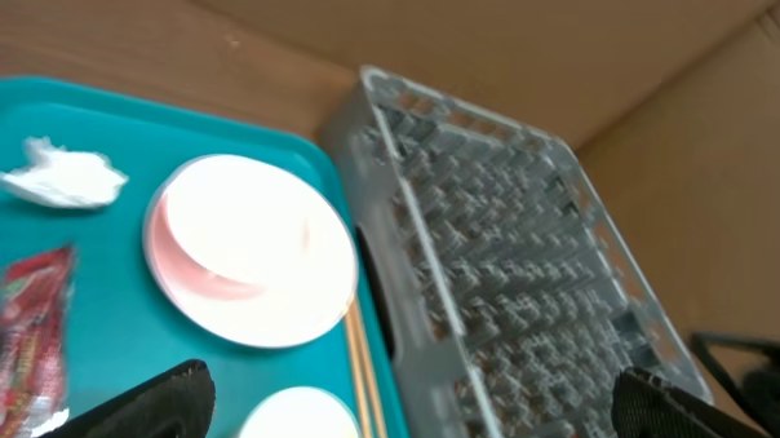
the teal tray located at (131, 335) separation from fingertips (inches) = 11.2
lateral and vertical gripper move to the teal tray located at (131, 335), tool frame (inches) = 7.9 to the left, 4.8 down
